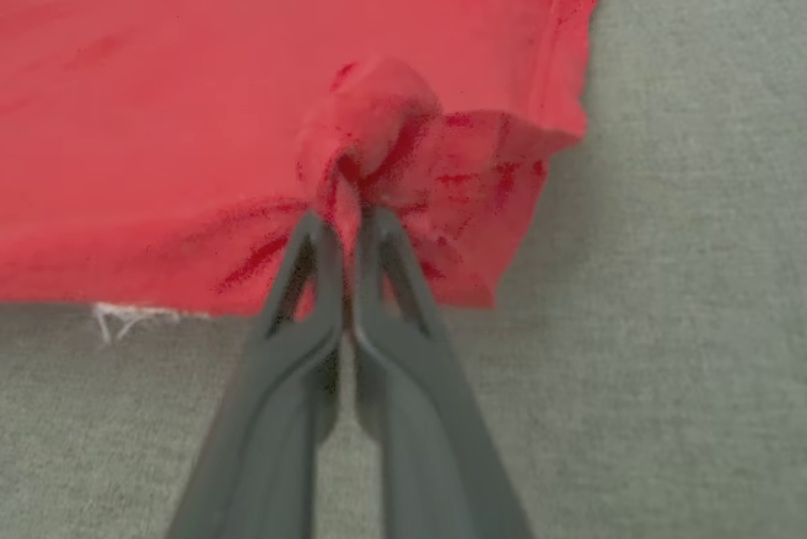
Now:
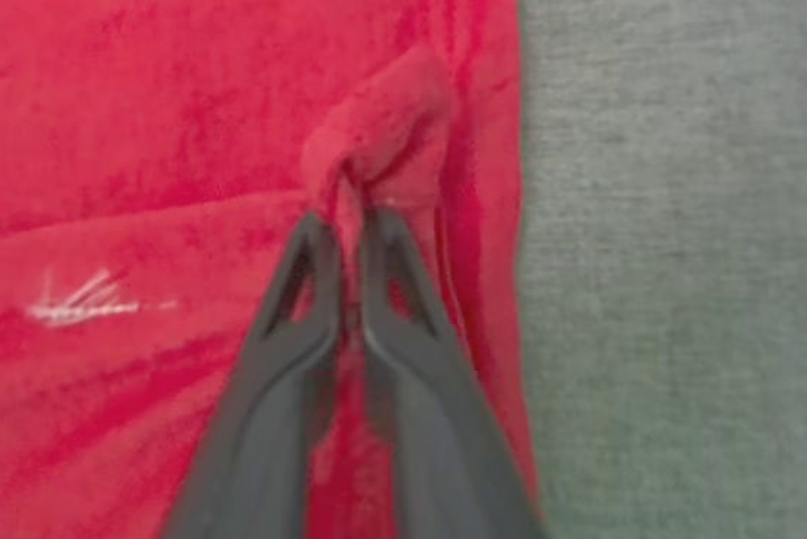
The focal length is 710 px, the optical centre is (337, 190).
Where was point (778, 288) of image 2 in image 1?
out of view
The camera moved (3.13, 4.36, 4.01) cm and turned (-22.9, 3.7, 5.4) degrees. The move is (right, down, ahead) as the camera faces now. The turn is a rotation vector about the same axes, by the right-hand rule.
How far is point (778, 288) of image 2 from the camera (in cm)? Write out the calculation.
Match in image 1: out of view, so can't triangulate
Depth ~ 11.0 cm
